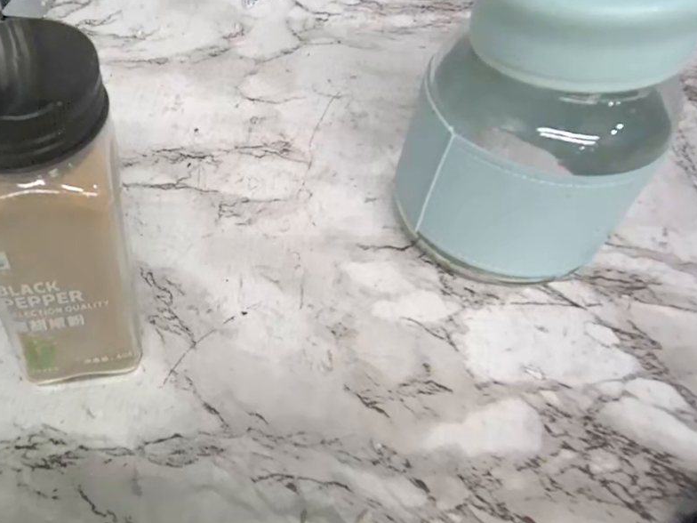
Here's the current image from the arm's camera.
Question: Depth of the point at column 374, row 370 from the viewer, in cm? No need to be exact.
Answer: 22 cm

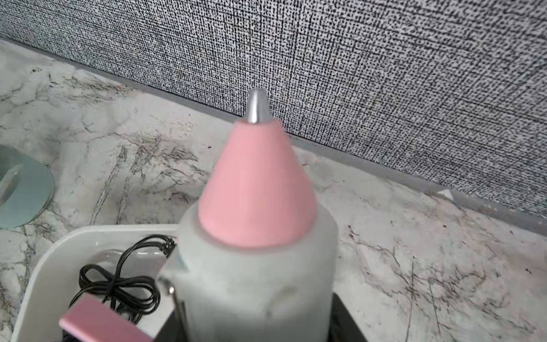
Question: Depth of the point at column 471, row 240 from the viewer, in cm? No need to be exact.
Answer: 33 cm

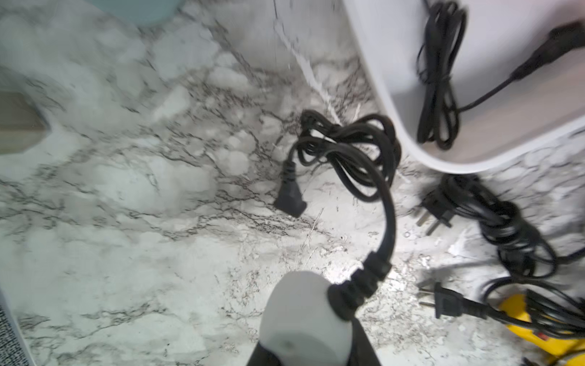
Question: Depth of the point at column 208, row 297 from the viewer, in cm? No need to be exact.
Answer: 26 cm

